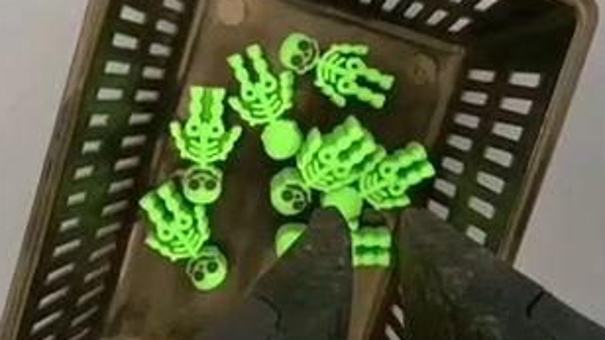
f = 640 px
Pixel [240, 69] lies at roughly 18.5 centimeters from the camera.
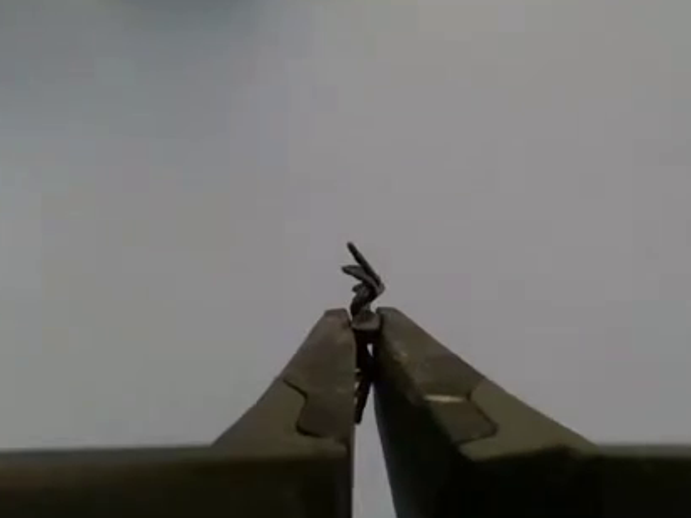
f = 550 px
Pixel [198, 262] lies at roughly 23.0 centimeters from the camera.
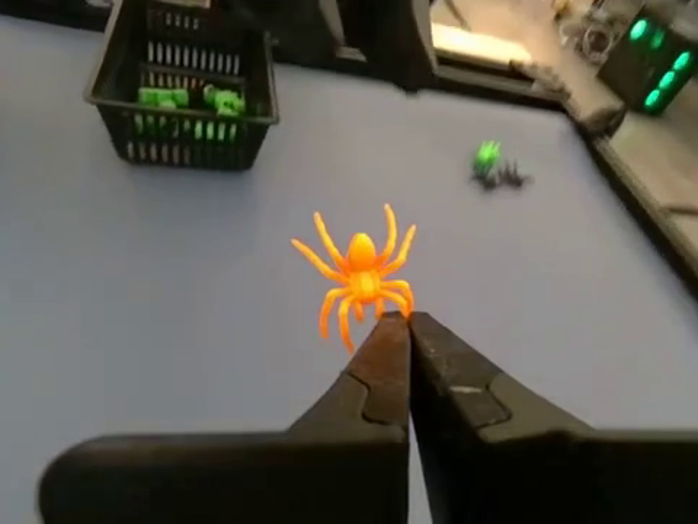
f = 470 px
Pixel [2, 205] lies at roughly 26.9 centimeters from the camera.
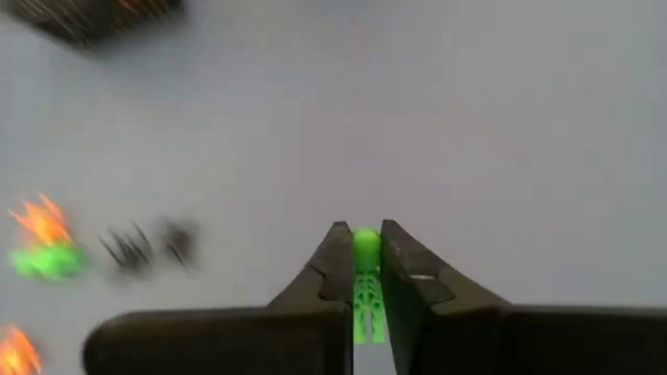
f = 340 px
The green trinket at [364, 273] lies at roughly 10.0 centimeters from the camera.
